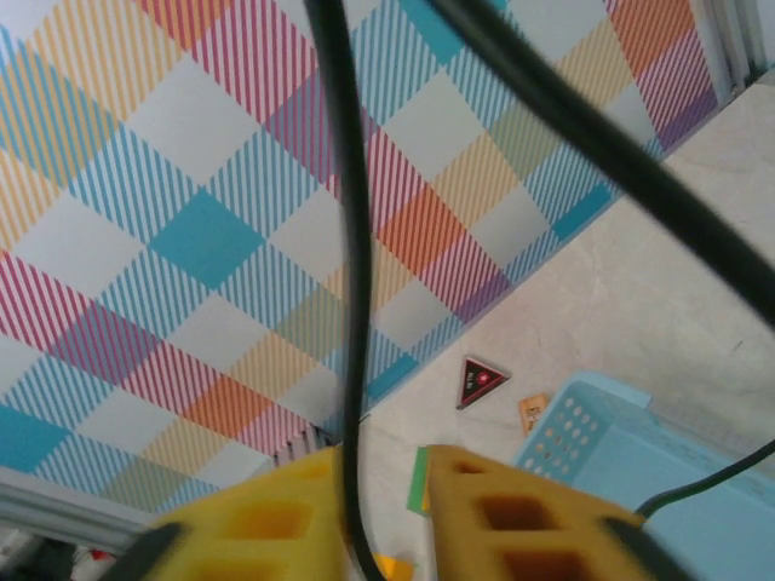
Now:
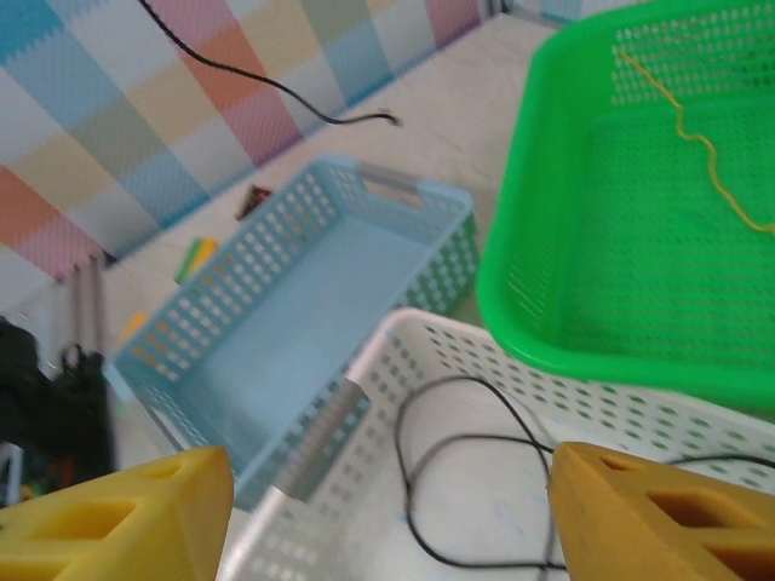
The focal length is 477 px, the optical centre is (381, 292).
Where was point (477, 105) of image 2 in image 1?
[772, 242]
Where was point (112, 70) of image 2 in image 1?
[310, 266]
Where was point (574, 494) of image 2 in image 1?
on the gripper
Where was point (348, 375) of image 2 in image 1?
out of view
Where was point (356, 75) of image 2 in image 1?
[562, 197]
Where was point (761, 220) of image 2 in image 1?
out of view
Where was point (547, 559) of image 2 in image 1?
out of view
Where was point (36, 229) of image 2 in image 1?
[253, 419]
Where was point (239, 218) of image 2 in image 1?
[459, 407]
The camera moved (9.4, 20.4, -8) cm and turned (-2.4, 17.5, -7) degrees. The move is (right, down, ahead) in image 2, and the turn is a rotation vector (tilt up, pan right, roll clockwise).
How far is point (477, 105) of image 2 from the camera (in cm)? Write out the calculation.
In image 1: (772, 242)
Lens distortion: small
Corrected for the turn = (772, 242) rotated by (2.4, -17.5, 7) degrees = (577, 264)
Parallax in y = 264 - 105 = 159 px
Pixels from centre = 264 - 292 = -28 px
Depth = (focal length × move down - pixels from centre × move ahead) / parallax = (477 × 20.4 - (-28) × (-8)) / 159 = (9730.8 - 224) / 159 = 9506.8 / 159 = 59.8 cm
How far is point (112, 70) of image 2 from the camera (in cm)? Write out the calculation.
In image 1: (310, 266)
Lens distortion: small
Corrected for the turn = (310, 266) rotated by (2.4, -17.5, 7) degrees = (154, 223)
Parallax in y = 223 - 70 = 153 px
Pixels from centre = 223 - 292 = -69 px
Depth = (focal length × move down - pixels from centre × move ahead) / parallax = (477 × 20.4 - (-69) × (-8)) / 153 = (9730.8 - 552) / 153 = 9178.8 / 153 = 60.0 cm
